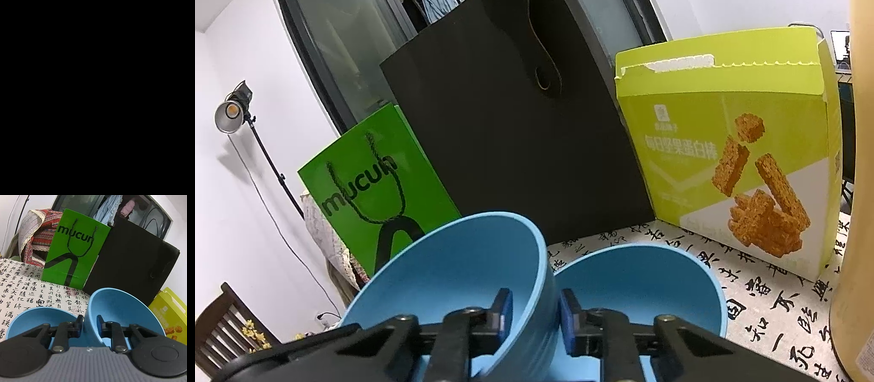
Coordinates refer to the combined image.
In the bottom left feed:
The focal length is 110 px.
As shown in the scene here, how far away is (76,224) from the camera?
0.304m

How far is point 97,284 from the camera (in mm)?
420

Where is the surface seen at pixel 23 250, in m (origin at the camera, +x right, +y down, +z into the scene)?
(-0.489, -0.270, 0.612)

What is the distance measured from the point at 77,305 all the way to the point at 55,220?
2.535ft

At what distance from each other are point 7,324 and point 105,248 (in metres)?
0.382

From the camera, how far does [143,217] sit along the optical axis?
1.726m

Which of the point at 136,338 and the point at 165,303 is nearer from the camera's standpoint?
the point at 136,338

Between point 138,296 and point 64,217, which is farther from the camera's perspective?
point 138,296

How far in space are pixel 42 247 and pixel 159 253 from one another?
0.850 meters

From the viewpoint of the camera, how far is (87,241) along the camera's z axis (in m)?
0.343

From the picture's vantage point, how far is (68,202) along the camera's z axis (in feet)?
4.366

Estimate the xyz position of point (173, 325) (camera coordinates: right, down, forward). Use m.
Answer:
(0.264, 0.120, 0.265)

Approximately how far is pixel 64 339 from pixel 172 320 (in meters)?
0.355

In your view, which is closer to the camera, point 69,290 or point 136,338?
point 136,338

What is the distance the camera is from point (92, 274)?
16.30 inches

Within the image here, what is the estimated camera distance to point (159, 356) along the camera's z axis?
0.044 meters

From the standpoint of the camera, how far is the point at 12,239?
0.764 meters
